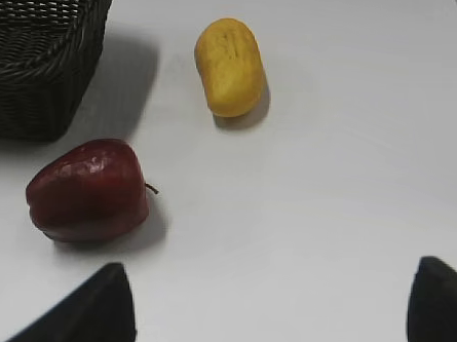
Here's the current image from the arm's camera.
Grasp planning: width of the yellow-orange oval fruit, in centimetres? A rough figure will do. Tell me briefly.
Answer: About 6 centimetres across.
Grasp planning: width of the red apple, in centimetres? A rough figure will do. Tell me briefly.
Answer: About 8 centimetres across.
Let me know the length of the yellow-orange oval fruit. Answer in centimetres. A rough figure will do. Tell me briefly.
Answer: I make the yellow-orange oval fruit about 10 centimetres.
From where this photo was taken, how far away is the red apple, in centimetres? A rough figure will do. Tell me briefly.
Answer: Maybe 33 centimetres.
